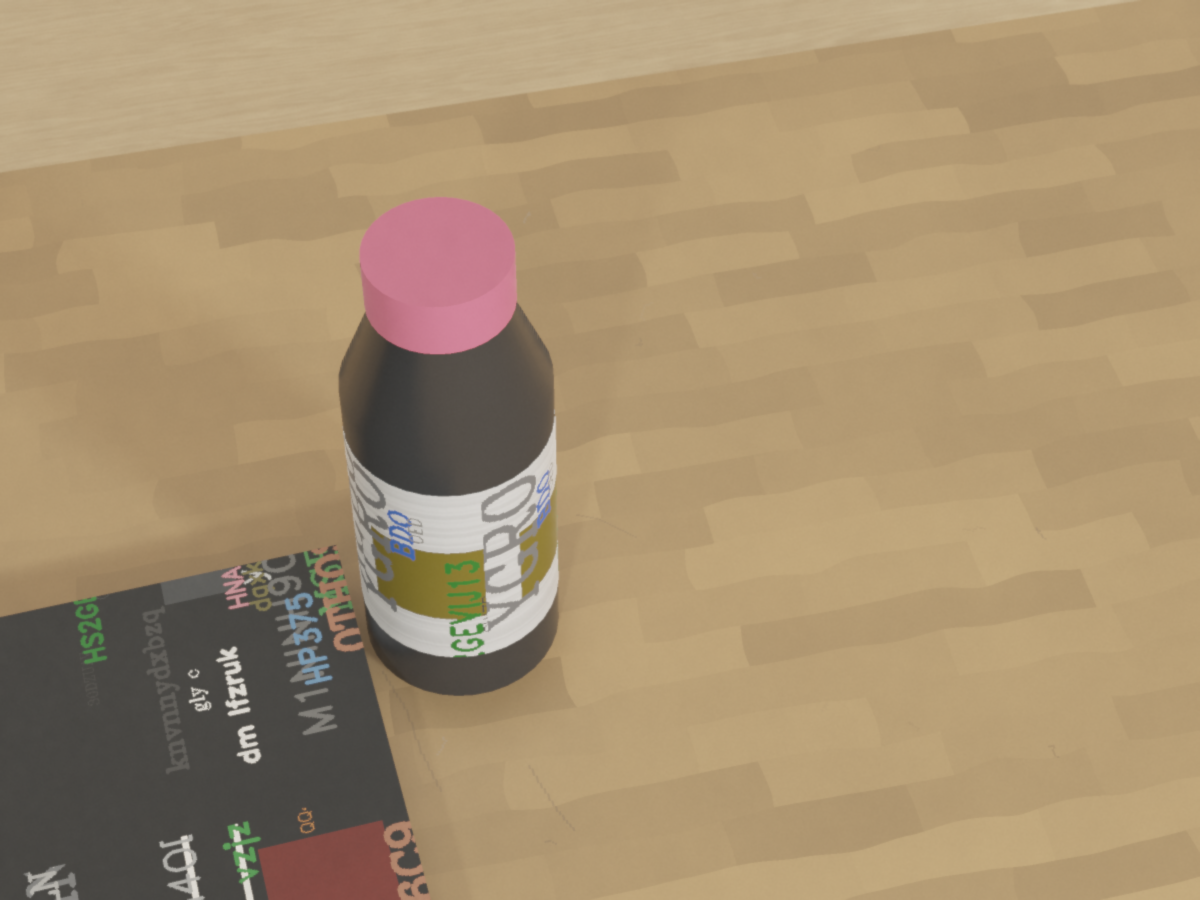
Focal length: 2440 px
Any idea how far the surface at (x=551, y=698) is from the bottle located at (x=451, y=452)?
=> Around 85 mm.
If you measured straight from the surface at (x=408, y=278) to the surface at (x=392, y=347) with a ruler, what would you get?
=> About 16 mm.
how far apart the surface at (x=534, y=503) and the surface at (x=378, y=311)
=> They're about 62 mm apart.
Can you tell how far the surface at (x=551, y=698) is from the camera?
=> The depth is 545 mm.
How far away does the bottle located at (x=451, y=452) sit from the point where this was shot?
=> Roughly 482 mm from the viewpoint.
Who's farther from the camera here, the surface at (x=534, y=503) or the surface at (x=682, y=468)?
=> The more distant is the surface at (x=682, y=468).
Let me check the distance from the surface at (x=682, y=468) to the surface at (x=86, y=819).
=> Just about 165 mm.
